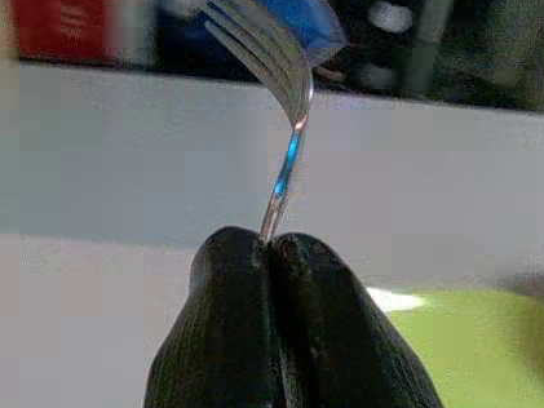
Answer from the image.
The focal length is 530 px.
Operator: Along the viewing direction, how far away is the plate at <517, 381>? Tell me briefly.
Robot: Looks like 11 inches.
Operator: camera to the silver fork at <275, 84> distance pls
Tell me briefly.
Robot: About 5 inches from the camera.
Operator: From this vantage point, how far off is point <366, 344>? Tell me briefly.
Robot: About 3 inches.
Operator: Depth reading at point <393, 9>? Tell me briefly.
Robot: About 37 inches from the camera.
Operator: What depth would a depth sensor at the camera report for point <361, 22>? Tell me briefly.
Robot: Depth: 38 inches.
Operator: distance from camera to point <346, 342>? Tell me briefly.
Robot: It's about 3 inches away.
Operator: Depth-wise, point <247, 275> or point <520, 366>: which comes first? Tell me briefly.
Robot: It looks like point <247, 275> is nearer.
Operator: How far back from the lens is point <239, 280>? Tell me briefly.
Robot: Approximately 3 inches.
